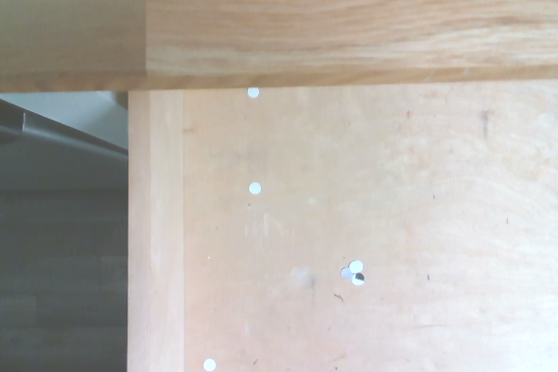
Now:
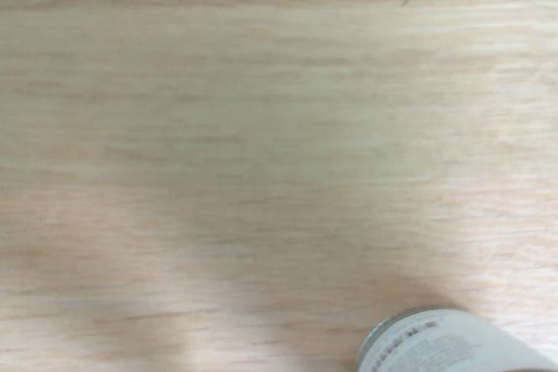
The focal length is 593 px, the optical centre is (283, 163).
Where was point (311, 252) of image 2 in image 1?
out of view
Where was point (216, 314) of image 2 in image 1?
out of view
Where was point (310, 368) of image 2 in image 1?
out of view
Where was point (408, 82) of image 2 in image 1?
out of view
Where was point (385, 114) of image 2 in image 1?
out of view
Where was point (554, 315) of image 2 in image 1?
out of view
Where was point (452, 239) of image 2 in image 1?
out of view
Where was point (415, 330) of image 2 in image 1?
out of view
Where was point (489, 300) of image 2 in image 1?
out of view
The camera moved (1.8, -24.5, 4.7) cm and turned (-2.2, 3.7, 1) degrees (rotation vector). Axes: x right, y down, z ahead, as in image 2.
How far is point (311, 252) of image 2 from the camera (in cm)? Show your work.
Same point in image 1: out of view, so can't triangulate
Depth: about 16.5 cm
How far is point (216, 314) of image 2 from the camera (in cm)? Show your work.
Same point in image 1: out of view, so can't triangulate
Depth: about 16.4 cm
